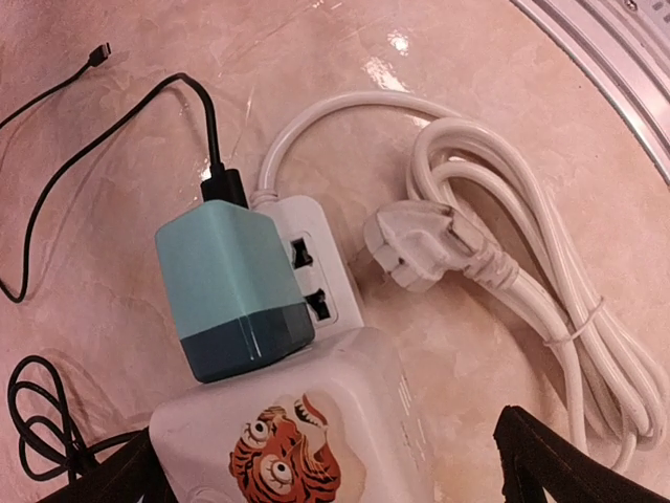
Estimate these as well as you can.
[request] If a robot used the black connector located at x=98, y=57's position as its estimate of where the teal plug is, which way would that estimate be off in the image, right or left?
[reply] left
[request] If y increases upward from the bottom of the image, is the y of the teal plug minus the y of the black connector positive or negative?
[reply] negative
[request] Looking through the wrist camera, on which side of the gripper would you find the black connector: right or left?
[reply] left
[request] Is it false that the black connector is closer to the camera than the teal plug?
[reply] yes
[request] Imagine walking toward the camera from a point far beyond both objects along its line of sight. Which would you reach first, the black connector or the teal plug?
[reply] the black connector
